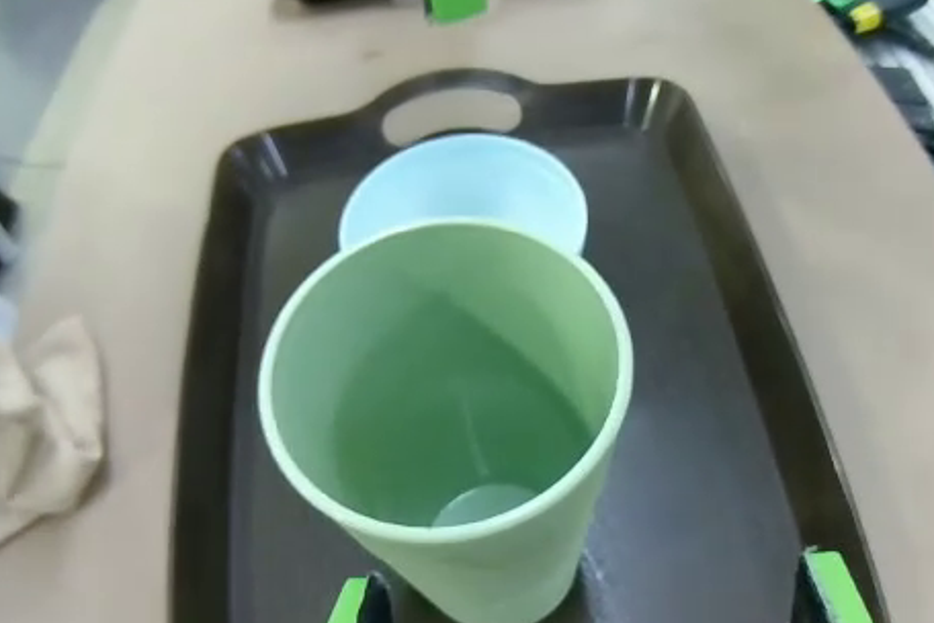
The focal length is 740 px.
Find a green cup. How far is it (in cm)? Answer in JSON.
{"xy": [445, 435], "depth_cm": 26.6}
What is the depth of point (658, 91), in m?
0.434
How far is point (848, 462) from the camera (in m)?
0.323
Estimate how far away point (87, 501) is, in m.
0.312
